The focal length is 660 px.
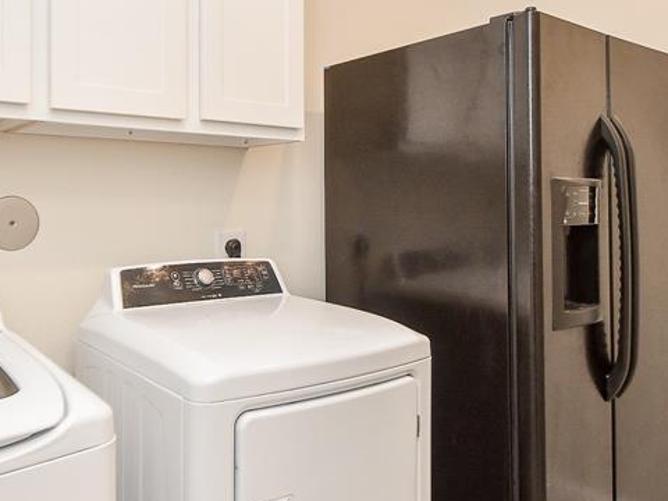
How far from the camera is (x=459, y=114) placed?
1865mm

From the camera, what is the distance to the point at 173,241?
206cm

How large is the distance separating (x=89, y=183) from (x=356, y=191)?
0.87m

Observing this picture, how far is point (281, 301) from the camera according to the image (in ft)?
6.60

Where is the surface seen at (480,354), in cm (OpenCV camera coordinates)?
(39, 27, 187)

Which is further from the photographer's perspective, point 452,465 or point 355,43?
point 355,43

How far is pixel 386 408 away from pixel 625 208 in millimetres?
935

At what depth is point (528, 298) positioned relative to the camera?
1.75 meters

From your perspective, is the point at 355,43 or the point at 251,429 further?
the point at 355,43

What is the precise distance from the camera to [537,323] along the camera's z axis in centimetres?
175

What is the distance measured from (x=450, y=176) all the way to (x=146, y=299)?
92cm

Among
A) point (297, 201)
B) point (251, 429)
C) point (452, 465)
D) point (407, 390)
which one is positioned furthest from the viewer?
point (297, 201)

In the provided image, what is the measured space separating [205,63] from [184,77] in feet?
0.24

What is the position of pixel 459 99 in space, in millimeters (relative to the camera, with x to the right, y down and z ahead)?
(350, -431, 1865)

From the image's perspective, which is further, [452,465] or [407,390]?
[452,465]

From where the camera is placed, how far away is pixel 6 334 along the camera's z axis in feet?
4.84

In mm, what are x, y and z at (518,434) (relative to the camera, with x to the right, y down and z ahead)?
(462, 462, 1796)

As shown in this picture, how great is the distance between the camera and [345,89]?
7.38 ft

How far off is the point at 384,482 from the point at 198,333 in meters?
0.53

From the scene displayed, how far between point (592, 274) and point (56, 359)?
1518mm

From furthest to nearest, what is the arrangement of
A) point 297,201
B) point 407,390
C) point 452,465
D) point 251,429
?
point 297,201
point 452,465
point 407,390
point 251,429

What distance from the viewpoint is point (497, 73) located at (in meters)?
1.77

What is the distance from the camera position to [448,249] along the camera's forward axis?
1.93 metres
